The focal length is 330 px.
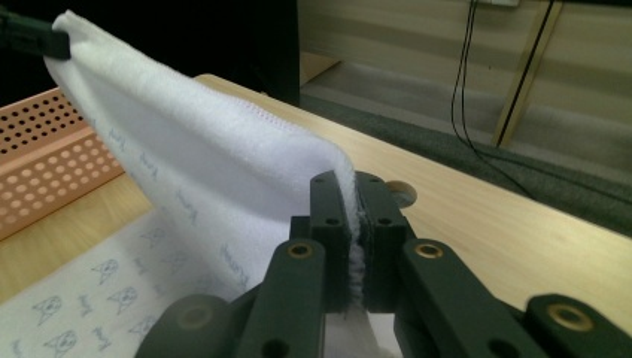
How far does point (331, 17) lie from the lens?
5.185ft

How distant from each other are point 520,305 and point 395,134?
1336 millimetres

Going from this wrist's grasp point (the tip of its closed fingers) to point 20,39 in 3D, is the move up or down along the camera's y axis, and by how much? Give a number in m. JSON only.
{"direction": "up", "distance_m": 0.116}

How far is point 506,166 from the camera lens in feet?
4.390

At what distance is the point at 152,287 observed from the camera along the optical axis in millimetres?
339

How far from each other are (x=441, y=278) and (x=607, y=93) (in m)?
1.470

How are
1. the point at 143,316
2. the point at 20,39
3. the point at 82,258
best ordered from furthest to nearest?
the point at 82,258
the point at 143,316
the point at 20,39

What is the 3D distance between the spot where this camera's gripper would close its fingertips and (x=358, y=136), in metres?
0.408

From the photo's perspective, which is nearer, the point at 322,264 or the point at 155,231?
the point at 322,264

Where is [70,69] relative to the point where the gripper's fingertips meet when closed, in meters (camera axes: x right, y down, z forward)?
(-0.202, -0.093, 0.141)

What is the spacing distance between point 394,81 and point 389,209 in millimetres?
2013

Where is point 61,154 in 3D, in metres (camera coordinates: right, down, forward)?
(-0.330, -0.031, 0.418)

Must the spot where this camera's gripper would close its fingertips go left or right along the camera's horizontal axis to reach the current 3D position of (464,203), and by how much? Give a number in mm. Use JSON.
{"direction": "right", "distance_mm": 170}

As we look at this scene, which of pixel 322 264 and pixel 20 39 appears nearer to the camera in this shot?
pixel 322 264

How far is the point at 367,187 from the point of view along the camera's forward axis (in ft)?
0.316

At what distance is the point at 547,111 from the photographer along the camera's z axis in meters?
1.514

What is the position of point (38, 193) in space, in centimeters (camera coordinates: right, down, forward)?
(-35.9, 1.9, 41.5)

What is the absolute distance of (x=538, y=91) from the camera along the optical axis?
1228 millimetres

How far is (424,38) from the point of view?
136.8 cm

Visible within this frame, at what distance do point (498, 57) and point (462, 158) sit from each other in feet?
1.373

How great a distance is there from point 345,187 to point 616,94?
4.774ft

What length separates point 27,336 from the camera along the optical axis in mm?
313

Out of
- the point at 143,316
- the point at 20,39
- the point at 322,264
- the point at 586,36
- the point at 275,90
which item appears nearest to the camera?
the point at 322,264

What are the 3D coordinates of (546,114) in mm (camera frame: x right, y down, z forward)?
(1084, -303, 1510)

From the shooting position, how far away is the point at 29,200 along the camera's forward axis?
1.351ft

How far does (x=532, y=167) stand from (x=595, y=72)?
15.50 inches

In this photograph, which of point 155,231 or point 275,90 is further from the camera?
point 275,90
